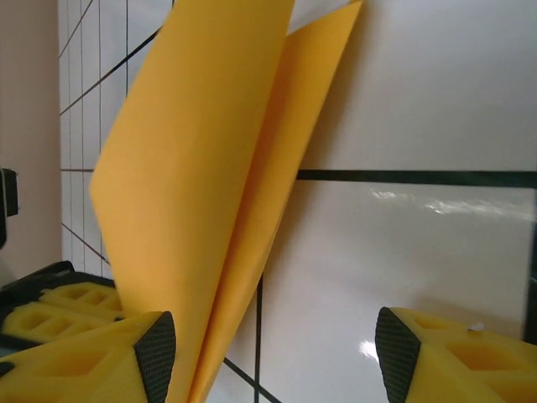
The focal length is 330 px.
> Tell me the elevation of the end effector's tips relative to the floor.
approximately 33 mm
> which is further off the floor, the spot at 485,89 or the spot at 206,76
the spot at 206,76
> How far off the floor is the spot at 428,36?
approximately 0 mm
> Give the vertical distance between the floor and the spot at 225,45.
approximately 36 mm
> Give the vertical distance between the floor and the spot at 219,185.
approximately 33 mm
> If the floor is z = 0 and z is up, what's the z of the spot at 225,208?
approximately 30 mm
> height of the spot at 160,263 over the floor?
approximately 47 mm
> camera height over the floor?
approximately 93 mm
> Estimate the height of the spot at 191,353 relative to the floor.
approximately 35 mm
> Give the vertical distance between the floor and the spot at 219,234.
approximately 31 mm
